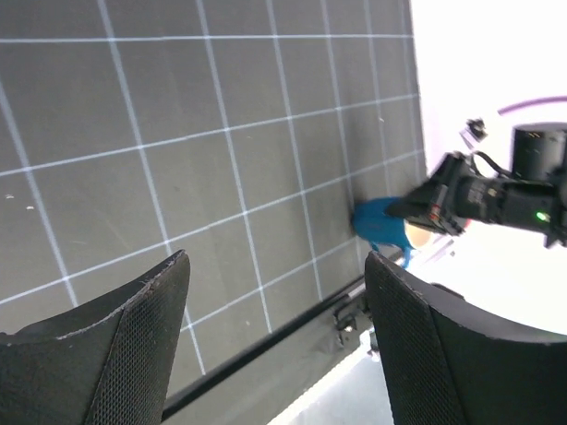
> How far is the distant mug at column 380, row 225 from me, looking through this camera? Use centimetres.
54.5
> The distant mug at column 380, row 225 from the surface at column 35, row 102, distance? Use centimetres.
44.7
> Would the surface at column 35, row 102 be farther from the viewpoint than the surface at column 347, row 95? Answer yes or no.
no
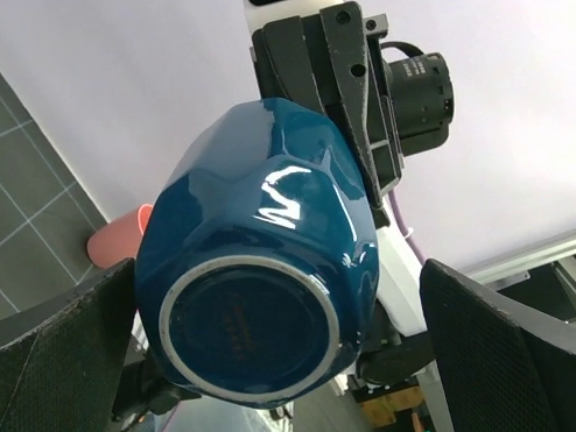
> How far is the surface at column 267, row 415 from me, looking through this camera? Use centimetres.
103.3
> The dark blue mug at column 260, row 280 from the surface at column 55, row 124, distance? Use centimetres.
72.2
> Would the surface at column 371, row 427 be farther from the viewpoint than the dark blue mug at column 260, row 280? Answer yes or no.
yes
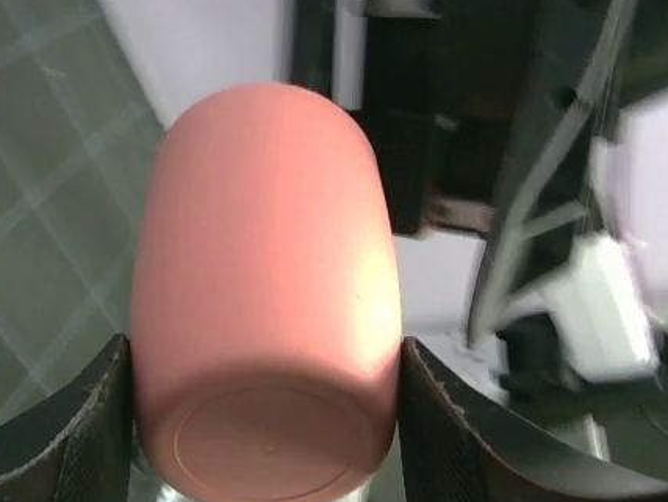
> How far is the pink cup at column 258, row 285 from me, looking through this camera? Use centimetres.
11.9
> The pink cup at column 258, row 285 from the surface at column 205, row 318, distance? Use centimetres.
1.2
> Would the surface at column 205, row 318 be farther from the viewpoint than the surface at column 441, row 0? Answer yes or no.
no
